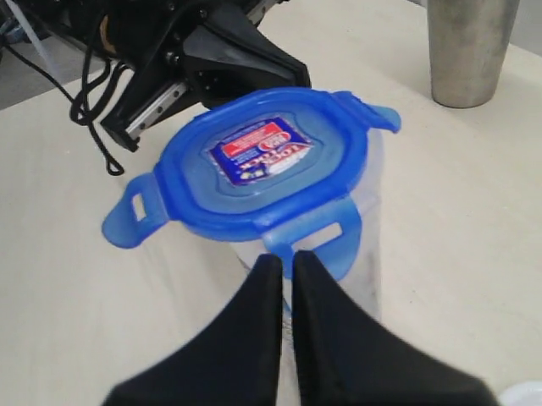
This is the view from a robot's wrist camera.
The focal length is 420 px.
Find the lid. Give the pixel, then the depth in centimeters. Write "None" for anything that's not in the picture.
(263, 161), 15.9 cm

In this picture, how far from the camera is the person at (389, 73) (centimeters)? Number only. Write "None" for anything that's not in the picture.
None

